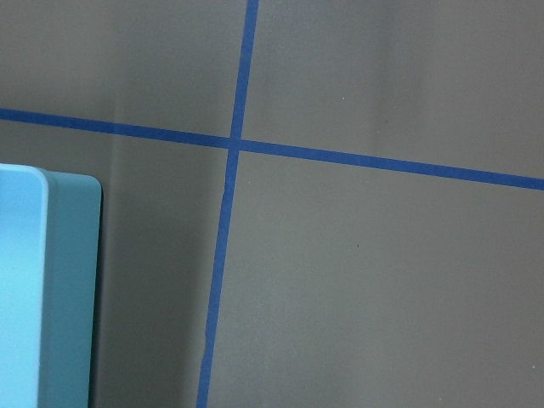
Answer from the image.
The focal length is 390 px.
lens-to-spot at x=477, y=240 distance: 0.37 meters.
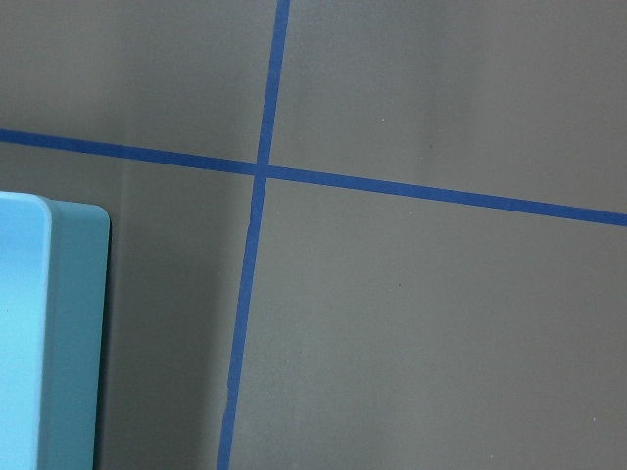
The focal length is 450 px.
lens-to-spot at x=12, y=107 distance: 0.36 meters.
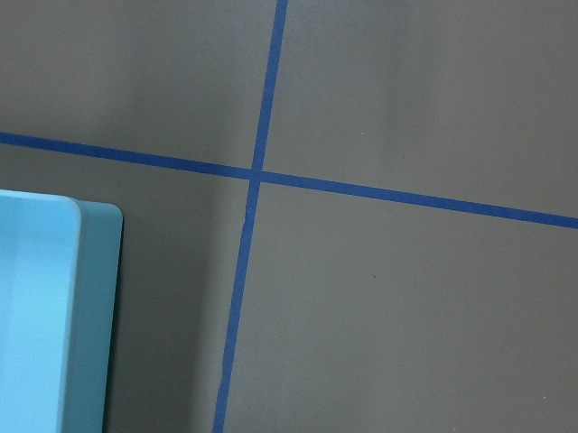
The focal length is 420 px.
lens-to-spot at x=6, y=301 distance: 0.39 meters.
